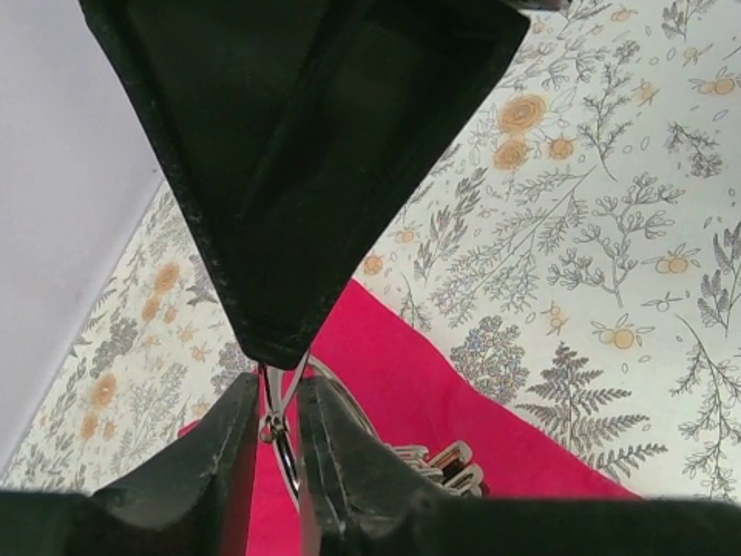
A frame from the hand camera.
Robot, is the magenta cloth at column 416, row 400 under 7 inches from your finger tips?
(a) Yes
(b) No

b

